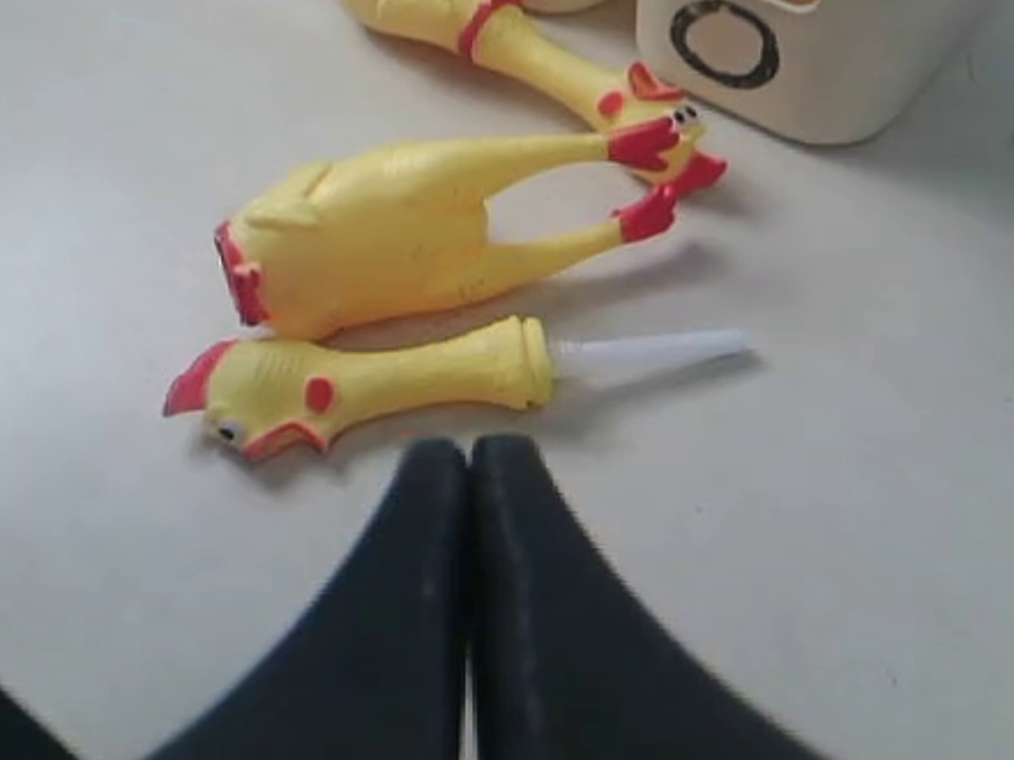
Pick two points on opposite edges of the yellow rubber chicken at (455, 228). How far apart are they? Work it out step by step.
Physical size ≈ 7.9 cm
Edge pixels: (436, 144), (472, 302)
Size in pixels = sqrt((472 - 436)^2 + (302 - 144)^2) = 162 px
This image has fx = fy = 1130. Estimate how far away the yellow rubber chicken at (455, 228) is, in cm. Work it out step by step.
Distance from the camera = focal length * physical size / size in pixels = 1130 * 7.9 / 162 = 55.1 cm
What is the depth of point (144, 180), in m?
0.617
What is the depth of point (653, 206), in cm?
55.3
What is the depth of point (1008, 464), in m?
0.488
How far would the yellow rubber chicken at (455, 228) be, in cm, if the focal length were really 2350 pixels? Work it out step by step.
Distance from the camera = focal length * physical size / size in pixels = 2350 * 7.9 / 162 = 114.6 cm
